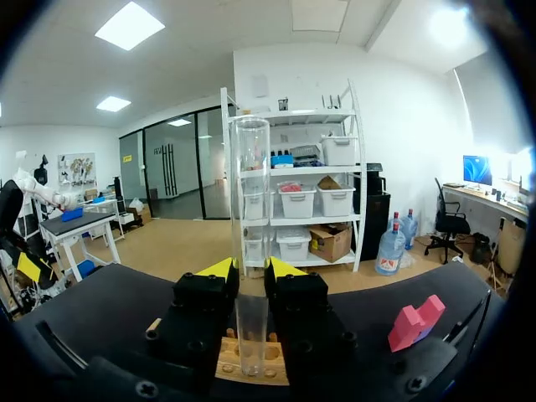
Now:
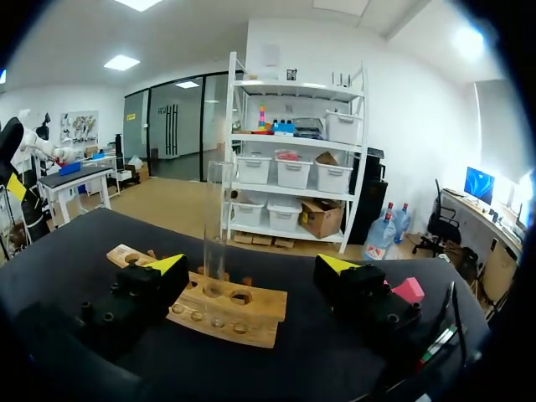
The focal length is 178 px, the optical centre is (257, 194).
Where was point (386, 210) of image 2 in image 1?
[393, 221]
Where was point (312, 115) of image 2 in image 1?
[308, 142]
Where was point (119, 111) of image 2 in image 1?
[115, 153]
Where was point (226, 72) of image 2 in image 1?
[217, 107]
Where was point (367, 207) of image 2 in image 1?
[374, 222]
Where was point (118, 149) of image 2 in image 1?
[118, 192]
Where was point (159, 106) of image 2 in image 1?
[154, 147]
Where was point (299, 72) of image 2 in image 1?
[290, 100]
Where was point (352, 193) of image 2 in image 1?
[357, 212]
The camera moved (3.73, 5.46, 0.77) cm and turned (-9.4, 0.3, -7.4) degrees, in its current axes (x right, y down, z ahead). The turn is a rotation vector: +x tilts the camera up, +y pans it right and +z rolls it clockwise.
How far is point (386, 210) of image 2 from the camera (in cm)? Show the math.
Match in image 1: (393, 221)
Lens distortion: too large to triangulate
Depth ≈ 144.7 cm
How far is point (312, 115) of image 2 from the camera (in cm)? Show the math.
Match in image 1: (308, 142)
Lens distortion: too large to triangulate
Depth ≈ 165.5 cm
